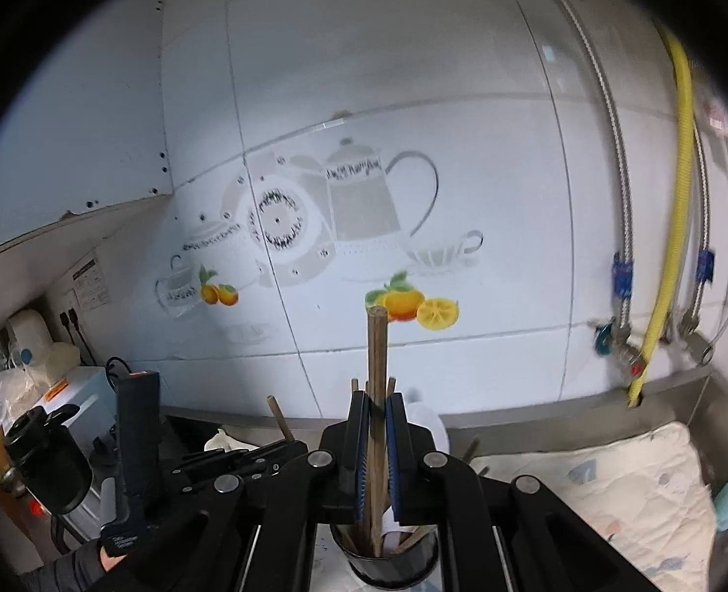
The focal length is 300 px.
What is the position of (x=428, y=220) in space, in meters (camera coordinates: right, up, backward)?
(0.062, 0.074, -0.281)

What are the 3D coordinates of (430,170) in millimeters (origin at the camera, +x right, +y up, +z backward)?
(62, 121, -264)

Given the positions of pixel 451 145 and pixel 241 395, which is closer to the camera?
pixel 451 145

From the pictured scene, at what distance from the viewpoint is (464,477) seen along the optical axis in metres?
0.07

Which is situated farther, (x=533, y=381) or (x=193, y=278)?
(x=193, y=278)

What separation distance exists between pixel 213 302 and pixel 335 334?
0.18 meters

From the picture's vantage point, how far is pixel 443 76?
226 mm

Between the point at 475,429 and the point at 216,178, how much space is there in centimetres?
43.6

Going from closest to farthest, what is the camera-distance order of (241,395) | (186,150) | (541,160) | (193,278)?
(541,160)
(186,150)
(193,278)
(241,395)

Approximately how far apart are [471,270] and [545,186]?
11.7 centimetres

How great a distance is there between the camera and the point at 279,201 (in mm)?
305

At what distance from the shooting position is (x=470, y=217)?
0.27m

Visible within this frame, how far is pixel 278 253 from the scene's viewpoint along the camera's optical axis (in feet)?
1.07

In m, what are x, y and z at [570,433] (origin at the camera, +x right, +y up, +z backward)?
(0.274, -0.177, -0.298)

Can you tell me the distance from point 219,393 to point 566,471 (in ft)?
1.77

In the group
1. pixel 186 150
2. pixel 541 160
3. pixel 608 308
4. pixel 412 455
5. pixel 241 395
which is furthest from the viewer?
pixel 241 395

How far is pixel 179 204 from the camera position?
1.084 ft

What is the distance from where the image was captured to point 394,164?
0.27 meters

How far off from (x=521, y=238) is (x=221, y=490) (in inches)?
11.91

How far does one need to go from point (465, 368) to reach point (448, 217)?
17.2cm

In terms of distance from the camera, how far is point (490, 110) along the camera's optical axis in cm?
22.9

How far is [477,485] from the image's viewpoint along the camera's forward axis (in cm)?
6.1
